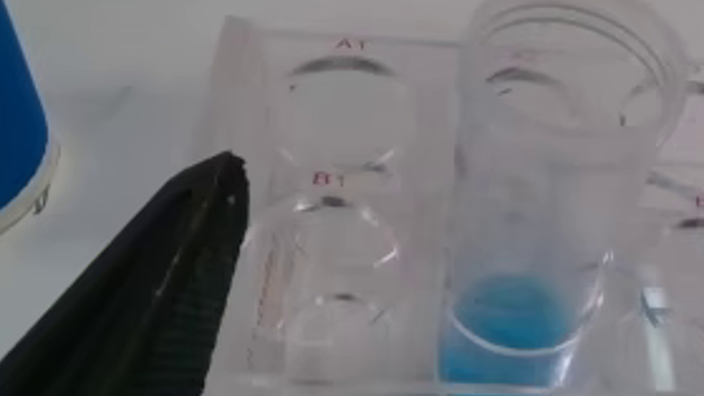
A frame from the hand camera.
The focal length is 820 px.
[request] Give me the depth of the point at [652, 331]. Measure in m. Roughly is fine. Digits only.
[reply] 0.15
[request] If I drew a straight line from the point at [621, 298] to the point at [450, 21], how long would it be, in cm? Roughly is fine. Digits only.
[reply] 15
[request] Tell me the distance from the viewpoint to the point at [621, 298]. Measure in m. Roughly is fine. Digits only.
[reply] 0.16
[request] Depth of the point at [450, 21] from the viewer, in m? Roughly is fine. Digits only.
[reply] 0.29
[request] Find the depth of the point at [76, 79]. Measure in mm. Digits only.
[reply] 277
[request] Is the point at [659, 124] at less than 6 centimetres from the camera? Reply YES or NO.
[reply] NO
